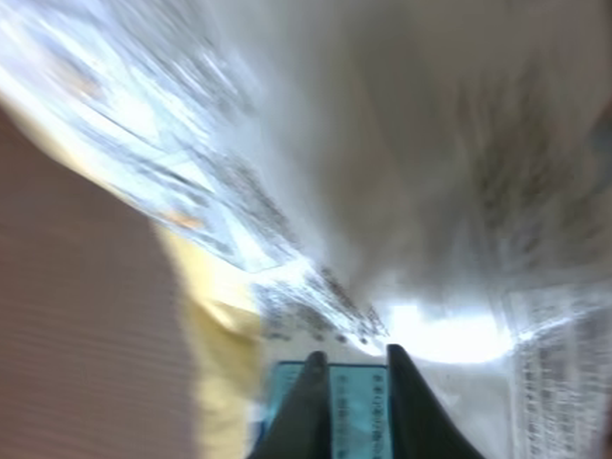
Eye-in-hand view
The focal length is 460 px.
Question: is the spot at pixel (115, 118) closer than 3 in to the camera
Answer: No

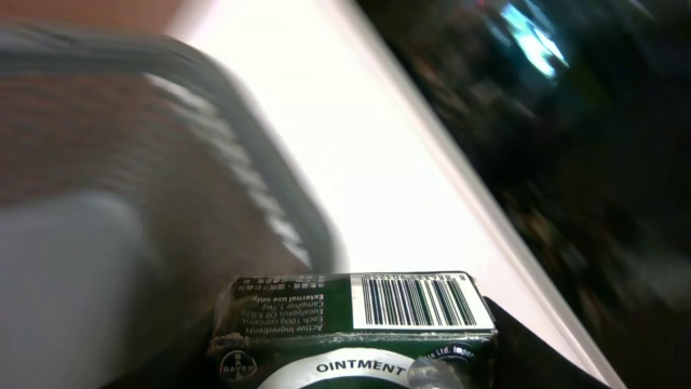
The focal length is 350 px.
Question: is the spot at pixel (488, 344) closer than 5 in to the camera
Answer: Yes

